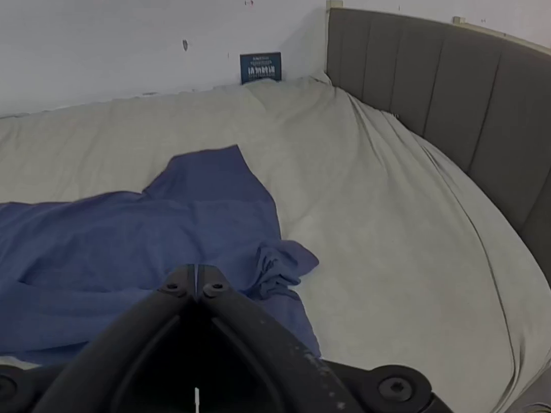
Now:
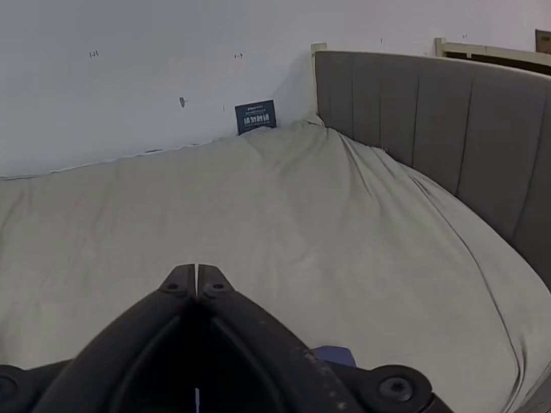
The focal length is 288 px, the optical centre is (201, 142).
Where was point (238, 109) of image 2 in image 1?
[243, 58]
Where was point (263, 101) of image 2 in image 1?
[269, 52]
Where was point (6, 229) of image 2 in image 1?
out of view
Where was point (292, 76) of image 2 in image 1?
[303, 31]
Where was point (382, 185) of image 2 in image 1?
[391, 151]
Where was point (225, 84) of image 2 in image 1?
[231, 32]
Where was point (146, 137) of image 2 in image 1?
[144, 80]
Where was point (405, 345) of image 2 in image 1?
[406, 325]
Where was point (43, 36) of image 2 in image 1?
out of view
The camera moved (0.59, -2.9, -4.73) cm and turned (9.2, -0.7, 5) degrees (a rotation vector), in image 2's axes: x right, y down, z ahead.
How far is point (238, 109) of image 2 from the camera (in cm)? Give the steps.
Match in image 1: (243, 58)
Lens distortion: small
Corrected for the turn = (243, 58) rotated by (-9.2, 0.7, -5) degrees = (240, 103)
Shift in y = 103 - 109 = -6 px, too small to triangulate
Estimated depth ≈ 124.7 cm
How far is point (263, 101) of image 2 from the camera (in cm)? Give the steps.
Match in image 1: (269, 52)
Lens distortion: small
Corrected for the turn = (269, 52) rotated by (-9.2, 0.7, -5) degrees = (264, 95)
Shift in y = 95 - 101 = -6 px, too small to triangulate
Estimated depth ≈ 124.3 cm
